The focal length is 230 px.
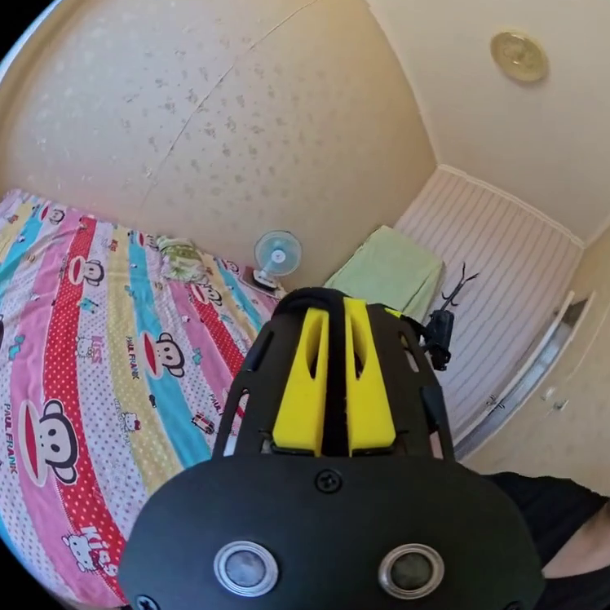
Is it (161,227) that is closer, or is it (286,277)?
(161,227)

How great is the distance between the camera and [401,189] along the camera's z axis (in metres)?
2.591

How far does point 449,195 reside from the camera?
8.170ft

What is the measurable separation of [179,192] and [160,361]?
122.7 cm

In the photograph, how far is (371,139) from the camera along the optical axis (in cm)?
191.0

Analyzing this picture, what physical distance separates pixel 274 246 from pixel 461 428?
9.504ft

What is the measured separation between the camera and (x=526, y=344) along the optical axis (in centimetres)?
173.7

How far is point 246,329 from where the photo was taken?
4.308ft

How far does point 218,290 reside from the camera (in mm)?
1488

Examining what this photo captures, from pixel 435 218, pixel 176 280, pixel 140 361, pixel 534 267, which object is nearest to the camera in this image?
pixel 140 361

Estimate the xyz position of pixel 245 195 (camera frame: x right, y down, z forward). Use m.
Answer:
(-0.500, -0.866, 1.703)

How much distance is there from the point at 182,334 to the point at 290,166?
5.102ft

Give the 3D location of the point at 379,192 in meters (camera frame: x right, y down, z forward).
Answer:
(0.859, -1.344, 2.449)

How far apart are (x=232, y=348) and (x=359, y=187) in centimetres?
210.0

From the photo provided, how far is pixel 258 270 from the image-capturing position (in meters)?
2.188

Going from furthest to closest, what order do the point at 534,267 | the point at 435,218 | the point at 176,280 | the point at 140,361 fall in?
the point at 435,218, the point at 534,267, the point at 176,280, the point at 140,361

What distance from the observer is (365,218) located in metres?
2.616

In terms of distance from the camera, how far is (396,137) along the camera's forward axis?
201.2 cm

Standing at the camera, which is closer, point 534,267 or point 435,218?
point 534,267

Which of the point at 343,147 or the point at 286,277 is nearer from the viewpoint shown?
the point at 343,147

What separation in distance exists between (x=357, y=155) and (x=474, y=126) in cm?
132.8

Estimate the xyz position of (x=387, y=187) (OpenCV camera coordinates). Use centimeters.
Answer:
(97.0, -144.0, 245.1)

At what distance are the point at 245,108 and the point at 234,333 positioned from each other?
1.521m
